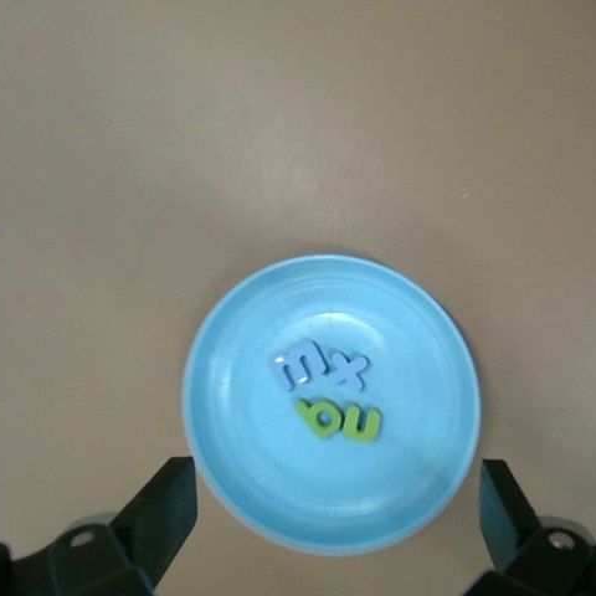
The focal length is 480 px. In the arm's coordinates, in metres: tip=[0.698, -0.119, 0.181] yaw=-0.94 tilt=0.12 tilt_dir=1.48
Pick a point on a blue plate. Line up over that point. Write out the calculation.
Blue plate: at (332, 391)
Where the gripper would land: (376, 389)
Gap right in the image ≈ -0.032 m
Gap up in the image ≈ -0.001 m
Image right, in the arm's axes = (cos(yaw), sin(yaw)) = (cos(-0.94), sin(-0.94)) = (0.590, -0.808)
Image up, in the arm's axes = (-sin(yaw), cos(yaw)) = (0.808, 0.590)
Move = gap right × image right + gap up × image up = -0.032 × (0.590, -0.808) + (-0.001) × (0.808, 0.590) = (-0.020, 0.025) m
Target = tip + move = (0.698, -0.119) + (-0.020, 0.025) = (0.678, -0.094) m
Distance to move = √((-0.020)² + 0.025²) = 0.032 m
Lined up already (within 0.02 m)? 0.032 ≥ 0.02, so no
